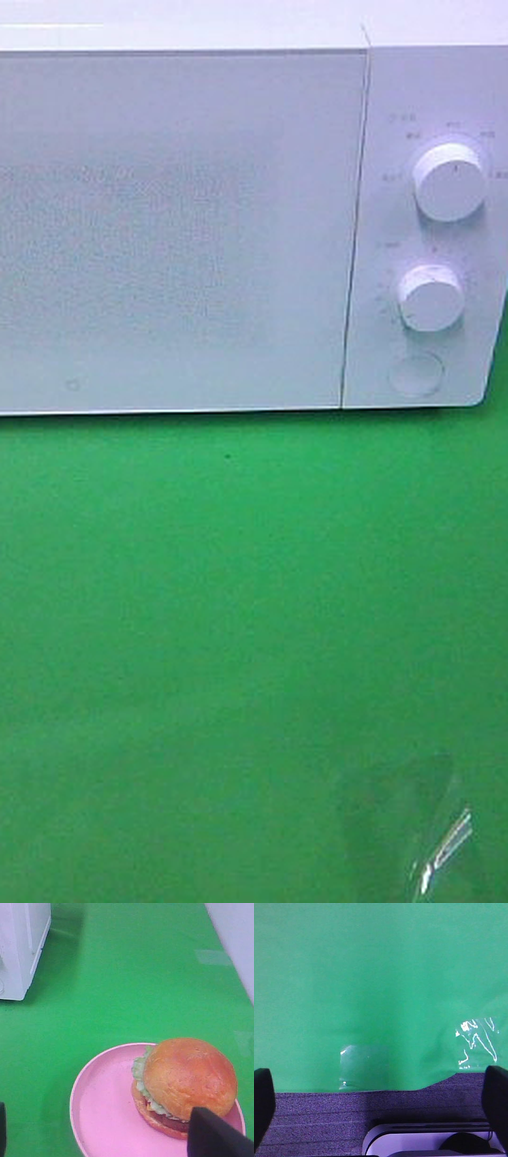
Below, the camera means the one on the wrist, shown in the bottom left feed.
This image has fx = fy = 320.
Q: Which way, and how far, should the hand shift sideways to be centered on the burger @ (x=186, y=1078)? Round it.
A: 9 cm right
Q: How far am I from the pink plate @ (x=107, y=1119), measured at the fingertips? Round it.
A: 27 cm
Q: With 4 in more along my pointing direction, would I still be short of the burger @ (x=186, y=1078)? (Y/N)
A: Y
